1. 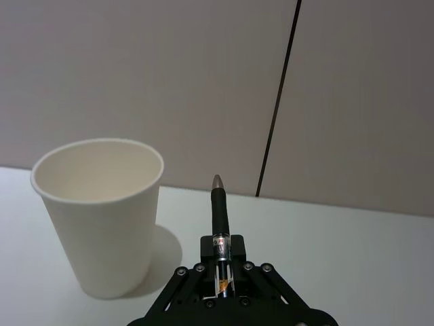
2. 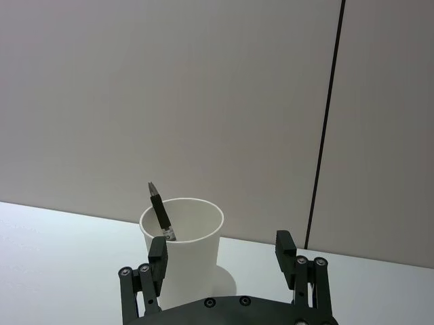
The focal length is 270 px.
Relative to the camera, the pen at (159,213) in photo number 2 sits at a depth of 30 centimeters.
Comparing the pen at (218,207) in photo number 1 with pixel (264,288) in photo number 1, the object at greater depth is the pen at (218,207) in photo number 1.
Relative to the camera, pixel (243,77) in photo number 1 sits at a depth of 29 centimeters.
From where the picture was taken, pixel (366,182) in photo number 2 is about 36 centimeters away.
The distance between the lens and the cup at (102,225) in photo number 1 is 18 centimeters.
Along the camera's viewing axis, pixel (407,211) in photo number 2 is 36 centimeters out.
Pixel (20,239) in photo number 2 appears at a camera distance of 43 centimeters.
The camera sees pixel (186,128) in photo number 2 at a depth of 39 centimeters.
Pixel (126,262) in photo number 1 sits 21 centimeters from the camera.
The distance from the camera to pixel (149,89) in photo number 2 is 38 centimeters.
